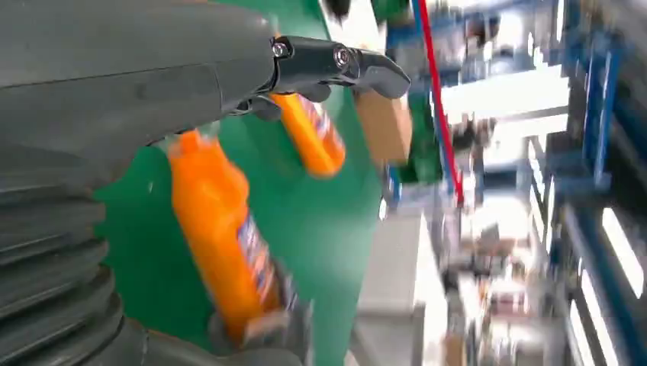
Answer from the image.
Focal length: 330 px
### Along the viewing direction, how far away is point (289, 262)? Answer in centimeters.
About 53.1 cm.

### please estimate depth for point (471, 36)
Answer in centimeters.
About 216.1 cm.

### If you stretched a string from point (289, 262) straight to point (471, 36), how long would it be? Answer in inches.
About 87.4 in.

